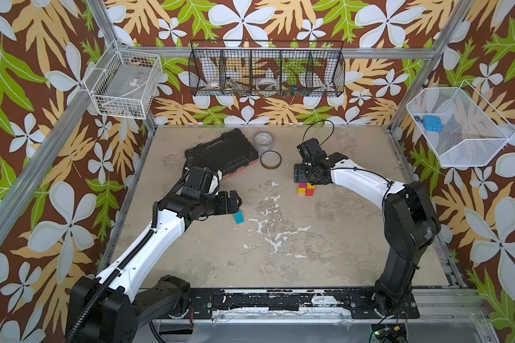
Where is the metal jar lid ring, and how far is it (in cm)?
(268, 157), 110.5 cm
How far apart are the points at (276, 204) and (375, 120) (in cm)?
68.2
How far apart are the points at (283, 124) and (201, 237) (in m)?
0.666
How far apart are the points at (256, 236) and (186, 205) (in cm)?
39.7
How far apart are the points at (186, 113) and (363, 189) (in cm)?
90.0
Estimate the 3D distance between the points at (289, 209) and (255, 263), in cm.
23.4
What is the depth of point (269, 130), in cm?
122.3
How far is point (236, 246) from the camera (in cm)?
87.6
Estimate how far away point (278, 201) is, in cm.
97.9
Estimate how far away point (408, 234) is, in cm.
48.9
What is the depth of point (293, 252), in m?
0.858
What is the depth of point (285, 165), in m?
1.082
